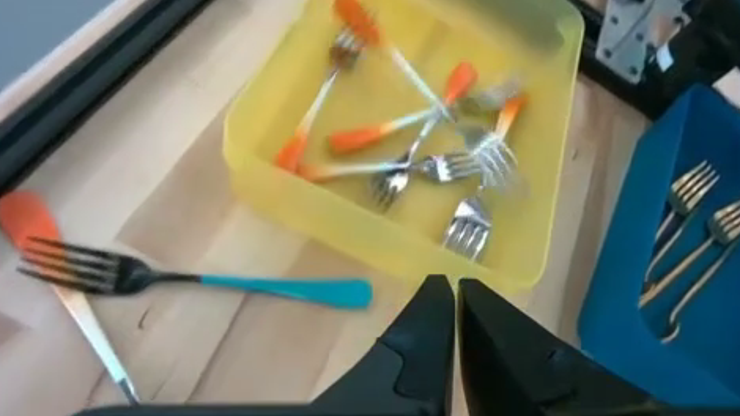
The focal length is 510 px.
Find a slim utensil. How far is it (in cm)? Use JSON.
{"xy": [101, 273], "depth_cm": 25.5}
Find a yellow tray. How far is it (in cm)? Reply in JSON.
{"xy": [462, 10], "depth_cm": 43.1}
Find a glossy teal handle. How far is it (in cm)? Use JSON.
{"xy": [347, 293], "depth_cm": 29.9}
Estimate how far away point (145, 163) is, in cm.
28.9
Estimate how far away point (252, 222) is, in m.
0.297
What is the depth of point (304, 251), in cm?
30.0
